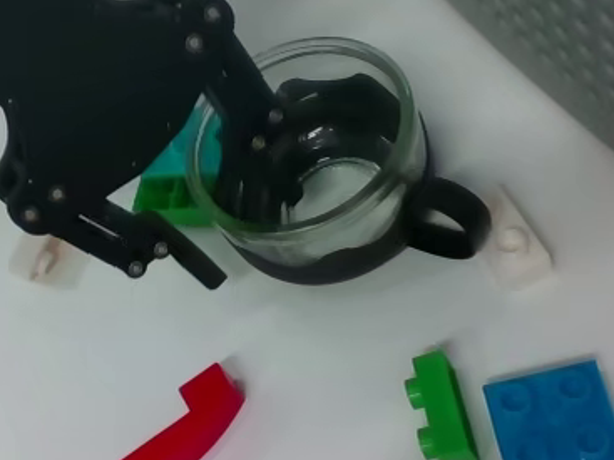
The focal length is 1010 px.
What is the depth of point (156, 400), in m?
0.351
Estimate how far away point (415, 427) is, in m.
0.307
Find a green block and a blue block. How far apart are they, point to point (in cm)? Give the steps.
Green block: at (445, 440), depth ~ 28.7 cm
Blue block: at (554, 419), depth ~ 28.2 cm
Offset in the image plane ~ 2.9 cm
Depth offset = 28.7 - 28.2 = 0.5 cm
Distance = sqrt(offset in the image plane**2 + depth offset**2) = sqrt(2.9**2 + 0.5**2) = 2.9 cm
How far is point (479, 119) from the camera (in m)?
0.352
